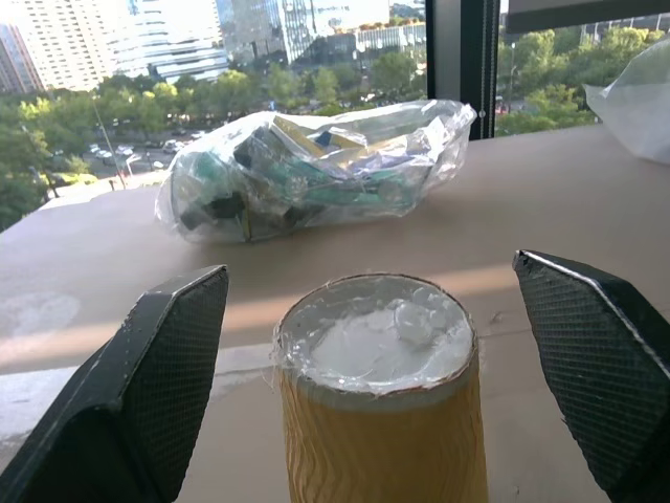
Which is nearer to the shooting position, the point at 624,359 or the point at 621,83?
the point at 624,359

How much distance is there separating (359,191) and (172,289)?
315 mm

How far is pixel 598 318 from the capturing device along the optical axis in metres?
0.070

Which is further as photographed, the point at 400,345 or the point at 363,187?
the point at 363,187

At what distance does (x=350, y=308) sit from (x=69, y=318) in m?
0.278

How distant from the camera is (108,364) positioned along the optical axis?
0.061 meters

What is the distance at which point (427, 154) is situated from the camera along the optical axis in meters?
0.395

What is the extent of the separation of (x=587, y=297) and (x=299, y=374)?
2.43 inches

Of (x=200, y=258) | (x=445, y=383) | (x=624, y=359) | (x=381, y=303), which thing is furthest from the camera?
(x=200, y=258)

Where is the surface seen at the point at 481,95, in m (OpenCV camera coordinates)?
(0.273, -0.298, 0.778)

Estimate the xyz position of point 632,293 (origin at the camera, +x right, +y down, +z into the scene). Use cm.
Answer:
(5.0, 0.7, 7.0)

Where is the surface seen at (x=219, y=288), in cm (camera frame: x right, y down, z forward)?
(-2.7, 0.8, 9.4)

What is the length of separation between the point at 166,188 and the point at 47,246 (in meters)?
0.180

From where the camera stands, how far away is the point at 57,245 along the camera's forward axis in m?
0.451

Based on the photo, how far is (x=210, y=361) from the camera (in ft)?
0.281

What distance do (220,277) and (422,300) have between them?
54 mm

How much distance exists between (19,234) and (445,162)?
51.8 centimetres

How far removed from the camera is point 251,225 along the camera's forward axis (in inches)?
15.33

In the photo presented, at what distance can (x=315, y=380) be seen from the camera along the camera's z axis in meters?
0.093

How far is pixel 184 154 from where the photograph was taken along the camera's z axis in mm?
395

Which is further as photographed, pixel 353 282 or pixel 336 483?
pixel 353 282

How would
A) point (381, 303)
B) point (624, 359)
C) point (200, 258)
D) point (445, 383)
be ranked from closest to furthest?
point (624, 359) → point (445, 383) → point (381, 303) → point (200, 258)

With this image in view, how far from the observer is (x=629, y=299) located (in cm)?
6.8
